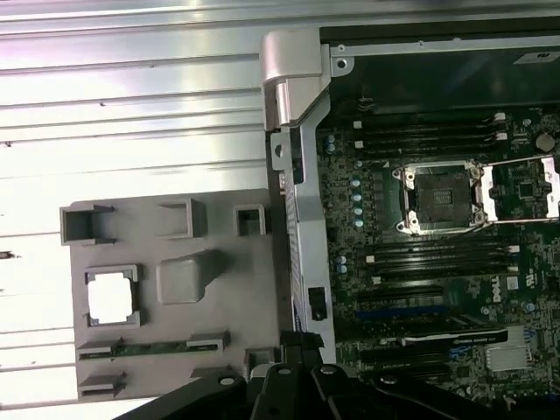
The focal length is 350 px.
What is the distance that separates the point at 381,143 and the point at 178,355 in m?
0.299

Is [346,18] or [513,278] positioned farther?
[346,18]

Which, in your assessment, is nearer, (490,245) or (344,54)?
(344,54)

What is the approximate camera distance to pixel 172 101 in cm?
37.9

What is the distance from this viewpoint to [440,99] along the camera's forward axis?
0.336 metres

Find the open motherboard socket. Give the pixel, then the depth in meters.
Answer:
[434, 196], 0.359 meters

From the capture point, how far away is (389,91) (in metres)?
0.300

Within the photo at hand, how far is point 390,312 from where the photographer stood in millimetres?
352

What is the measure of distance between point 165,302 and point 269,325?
16.2cm

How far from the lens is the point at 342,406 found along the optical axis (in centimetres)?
9.0

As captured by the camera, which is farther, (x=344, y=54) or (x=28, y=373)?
(x=28, y=373)

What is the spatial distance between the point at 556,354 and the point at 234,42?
481 mm

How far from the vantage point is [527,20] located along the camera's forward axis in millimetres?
215

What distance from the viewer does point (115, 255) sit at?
36.4 centimetres

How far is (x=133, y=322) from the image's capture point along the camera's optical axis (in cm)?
35.0

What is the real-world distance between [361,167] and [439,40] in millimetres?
159

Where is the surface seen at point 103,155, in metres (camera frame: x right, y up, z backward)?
(-0.192, 0.064, -0.374)

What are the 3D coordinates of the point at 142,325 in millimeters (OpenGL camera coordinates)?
(-145, -117, -361)

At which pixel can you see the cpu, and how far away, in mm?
(113, 296), 348 mm
